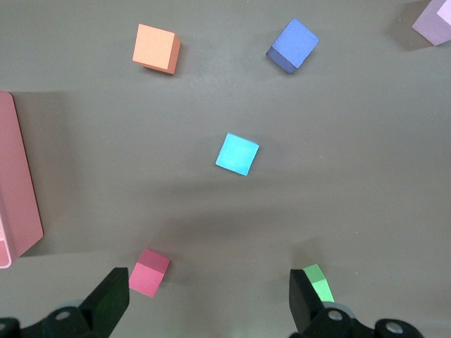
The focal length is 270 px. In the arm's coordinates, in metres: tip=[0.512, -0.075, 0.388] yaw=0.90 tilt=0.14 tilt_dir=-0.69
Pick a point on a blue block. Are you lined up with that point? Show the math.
Blue block: pixel (238, 151)
Spot straight below the gripper: (222, 165)
Offset right in the picture ~ 0.029 m
Offset up in the picture ~ 0.024 m
Picture right, in the arm's axes = (cos(yaw), sin(yaw)) = (cos(0.90), sin(0.90)) = (0.622, 0.783)
Picture up, in the arm's axes = (-sin(yaw), cos(yaw)) = (-0.783, 0.622)
Move = offset right * picture right + offset up * picture up = 0.029 * (0.622, 0.783) + 0.024 * (-0.783, 0.622) = (-0.001, 0.038) m
Goal = tip + move = (0.512, -0.075) + (-0.001, 0.038) = (0.511, -0.037) m
Length of the move = sqrt((-0.001)**2 + 0.038**2) = 0.038 m
Lined up (within 0.02 m)? 0.038 >= 0.02, so no
